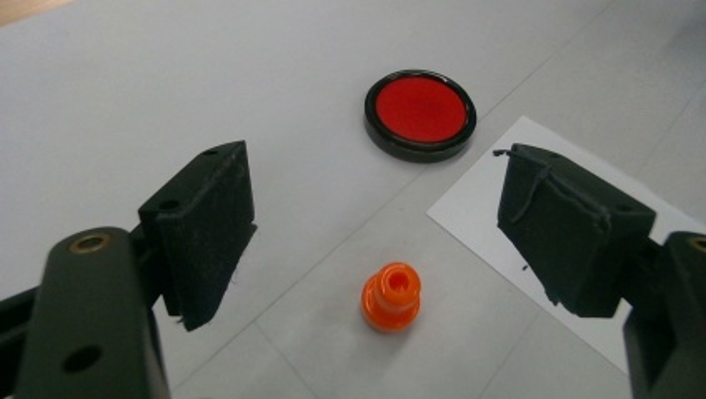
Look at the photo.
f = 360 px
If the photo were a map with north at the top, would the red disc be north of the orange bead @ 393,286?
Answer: yes
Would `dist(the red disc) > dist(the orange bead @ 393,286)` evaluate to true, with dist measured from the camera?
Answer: yes
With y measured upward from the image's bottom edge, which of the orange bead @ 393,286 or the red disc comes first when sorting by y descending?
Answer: the red disc
